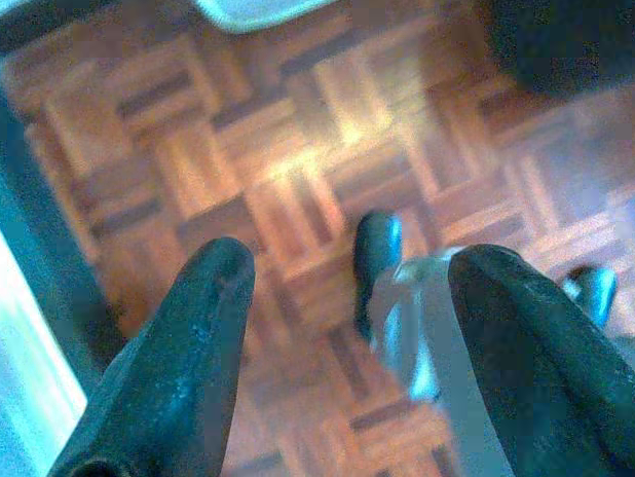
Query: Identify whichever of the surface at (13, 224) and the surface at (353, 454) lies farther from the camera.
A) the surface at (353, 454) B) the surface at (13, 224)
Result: A) the surface at (353, 454)
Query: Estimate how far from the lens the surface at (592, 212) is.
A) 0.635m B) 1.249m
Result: A) 0.635m
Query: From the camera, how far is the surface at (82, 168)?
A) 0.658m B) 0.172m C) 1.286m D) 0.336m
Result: A) 0.658m
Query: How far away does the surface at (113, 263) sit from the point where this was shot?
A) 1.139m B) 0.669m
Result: B) 0.669m
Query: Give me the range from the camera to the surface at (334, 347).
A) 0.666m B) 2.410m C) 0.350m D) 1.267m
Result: A) 0.666m
